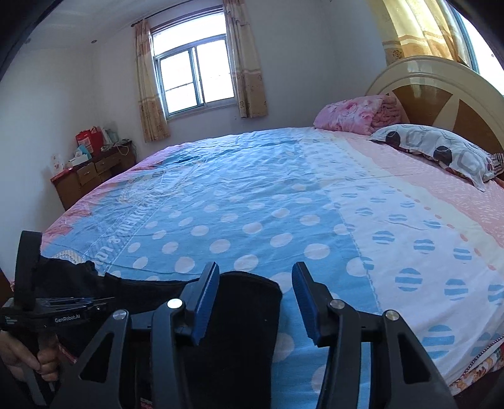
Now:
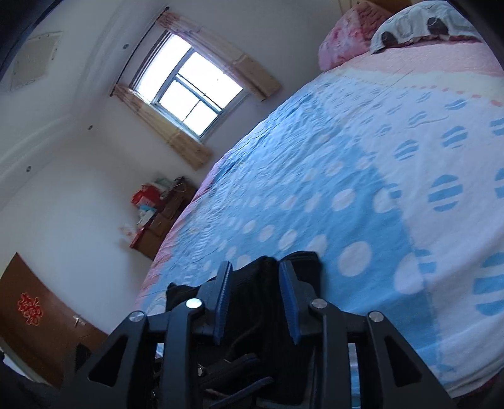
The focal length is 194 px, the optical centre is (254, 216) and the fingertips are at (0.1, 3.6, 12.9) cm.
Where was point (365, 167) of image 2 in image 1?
[342, 233]
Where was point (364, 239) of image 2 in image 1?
[334, 292]
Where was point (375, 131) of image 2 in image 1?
[357, 208]
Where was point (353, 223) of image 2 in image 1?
[326, 275]
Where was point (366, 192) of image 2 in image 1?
[341, 254]
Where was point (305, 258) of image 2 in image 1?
[272, 285]
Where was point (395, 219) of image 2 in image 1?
[365, 284]
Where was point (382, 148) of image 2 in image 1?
[361, 225]
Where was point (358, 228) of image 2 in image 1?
[330, 281]
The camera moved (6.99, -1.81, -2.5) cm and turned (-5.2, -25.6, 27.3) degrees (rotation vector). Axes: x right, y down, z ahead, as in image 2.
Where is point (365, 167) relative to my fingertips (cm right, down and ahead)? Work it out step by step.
Match in image 1: (342, 233)
Lens distortion: noticeable, but triangulation still works here
Without the rotation = (342, 233) rotated by (5.2, 25.6, -27.3) degrees = (474, 133)
Parallax in x = 474 - 365 = 109 px
Pixels from centre = 474 - 254 = 220 px
Depth = (focal length * move right - pixels from centre * move ahead) / parallax = (194 * 6.99 - 220 * (-2.5)) / 109 = (1356.06 - (-550)) / 109 = 1906.06 / 109 = 17.5 cm
Right of the camera ~ 11.7 cm
Down from the camera ~ -5.2 cm
From the fingertips = (right, down, depth) - fingertips = (11.7, -5.2, 17.5) - (0.1, 3.6, 12.9) = (11.6, -8.8, 4.6) cm
Is that point where the fingertips would close? no
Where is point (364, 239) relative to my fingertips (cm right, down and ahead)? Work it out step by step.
Match in image 1: (334, 292)
Lens distortion: noticeable, but triangulation still works here
Without the rotation = (334, 292) rotated by (5.2, 25.6, -27.3) degrees = (500, 212)
Parallax in x = 500 - 364 = 136 px
Pixels from centre = 500 - 254 = 246 px
Depth = (focal length * move right - pixels from centre * move ahead) / parallax = (194 * 6.99 - 246 * (-2.5)) / 136 = (1356.06 - (-615)) / 136 = 1971.06 / 136 = 14.5 cm
Right of the camera ~ 9.4 cm
Down from the camera ~ 2.0 cm
From the fingertips = (right, down, depth) - fingertips = (9.4, 2.0, 14.5) - (0.1, 3.6, 12.9) = (9.3, -1.6, 1.6) cm
Is that point where the fingertips would close? no
